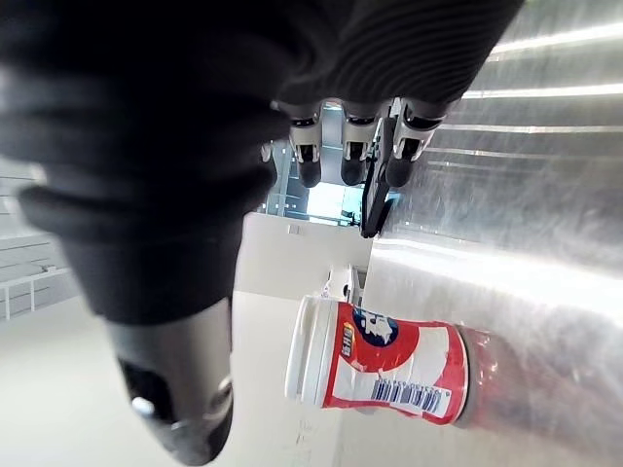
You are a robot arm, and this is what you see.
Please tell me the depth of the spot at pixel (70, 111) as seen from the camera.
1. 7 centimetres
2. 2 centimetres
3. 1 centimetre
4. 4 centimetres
4
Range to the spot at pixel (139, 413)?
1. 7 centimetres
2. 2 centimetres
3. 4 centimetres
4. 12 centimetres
1
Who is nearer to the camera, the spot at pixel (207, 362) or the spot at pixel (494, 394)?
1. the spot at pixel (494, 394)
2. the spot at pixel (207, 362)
2
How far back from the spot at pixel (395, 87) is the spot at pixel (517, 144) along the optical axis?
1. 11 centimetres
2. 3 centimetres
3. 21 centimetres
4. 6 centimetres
4
